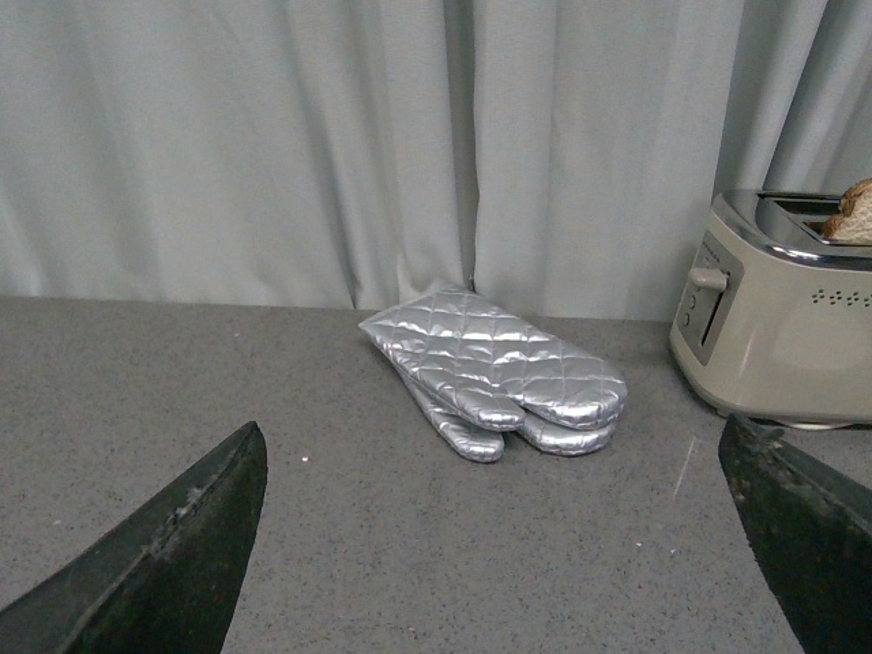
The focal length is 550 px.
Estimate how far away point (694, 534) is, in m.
0.419
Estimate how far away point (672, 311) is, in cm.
67.7
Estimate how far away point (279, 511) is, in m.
0.429
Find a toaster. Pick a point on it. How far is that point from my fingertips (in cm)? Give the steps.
Where the fingertips would meet: pixel (490, 433), depth: about 10.2 cm
Toaster: pixel (770, 334), depth: about 47.2 cm
Forward = object depth - fingertip depth = 47.2 - 10.2 = 37.0 cm
Right of the fingertips: about 28.3 cm
Down from the fingertips: about -1.9 cm
Total distance = sqrt(forward^2 + right^2 + down^2) = sqrt(37.0^2 + 28.3^2 + (-1.9)^2) = 46.6 cm
